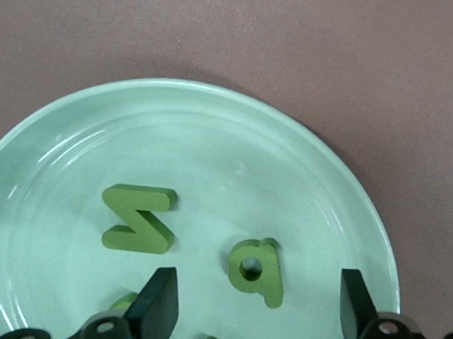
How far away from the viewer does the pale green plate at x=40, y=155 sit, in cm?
17.7
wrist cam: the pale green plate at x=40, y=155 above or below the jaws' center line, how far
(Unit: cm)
5.8 up
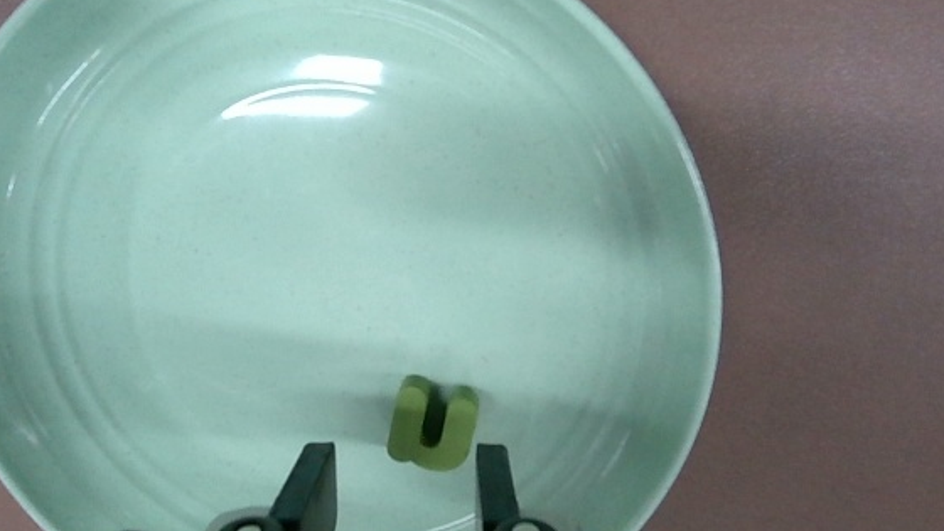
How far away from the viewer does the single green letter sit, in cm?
18.8
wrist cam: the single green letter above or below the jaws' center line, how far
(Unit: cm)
1.3 up
